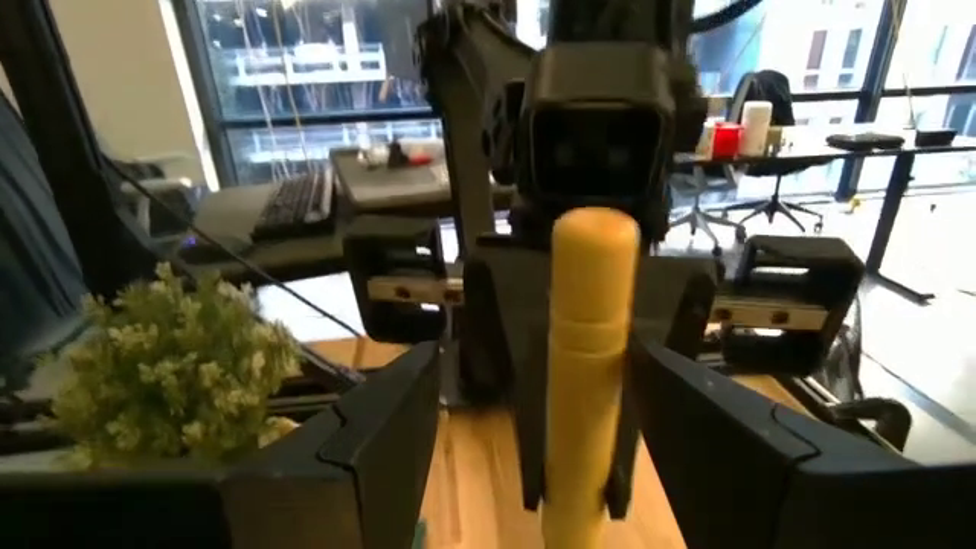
Say whether the wooden handle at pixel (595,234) is less than 0.05 m from the pincer tips. Write 1 for yes and 0 for no.
Answer:
1
